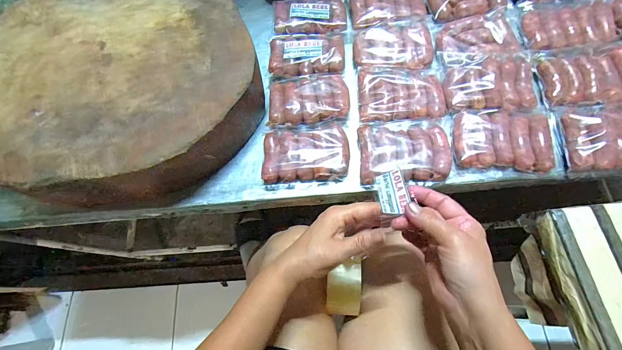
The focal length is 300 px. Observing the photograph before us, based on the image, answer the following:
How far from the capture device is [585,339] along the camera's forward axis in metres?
0.309

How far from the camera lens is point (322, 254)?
0.320 m

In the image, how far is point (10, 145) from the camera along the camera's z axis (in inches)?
16.17

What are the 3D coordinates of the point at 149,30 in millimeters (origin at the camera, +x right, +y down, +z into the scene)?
(-253, -227, 477)

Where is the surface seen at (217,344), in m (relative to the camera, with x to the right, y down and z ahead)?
(-0.094, 0.170, 0.303)

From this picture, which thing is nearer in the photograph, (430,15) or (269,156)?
(269,156)

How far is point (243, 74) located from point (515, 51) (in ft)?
1.387

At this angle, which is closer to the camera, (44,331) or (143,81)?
(143,81)

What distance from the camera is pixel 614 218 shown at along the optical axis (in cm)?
33.1

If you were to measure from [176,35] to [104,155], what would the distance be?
21.3 centimetres

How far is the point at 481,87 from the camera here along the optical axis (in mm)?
452

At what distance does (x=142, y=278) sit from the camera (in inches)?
43.27

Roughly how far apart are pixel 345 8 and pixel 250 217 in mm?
591

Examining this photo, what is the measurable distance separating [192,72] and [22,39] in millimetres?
298

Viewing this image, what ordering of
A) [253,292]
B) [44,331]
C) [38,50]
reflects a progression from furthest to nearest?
[44,331], [38,50], [253,292]

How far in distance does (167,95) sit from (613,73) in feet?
2.141

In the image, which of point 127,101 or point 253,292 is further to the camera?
point 127,101

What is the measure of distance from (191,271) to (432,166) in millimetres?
1004

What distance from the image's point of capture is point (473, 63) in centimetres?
46.5

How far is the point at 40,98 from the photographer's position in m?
0.436

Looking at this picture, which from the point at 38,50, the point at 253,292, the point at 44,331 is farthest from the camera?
the point at 44,331

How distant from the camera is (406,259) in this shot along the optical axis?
1.411 ft

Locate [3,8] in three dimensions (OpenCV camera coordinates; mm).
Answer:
(-514, -278, 513)
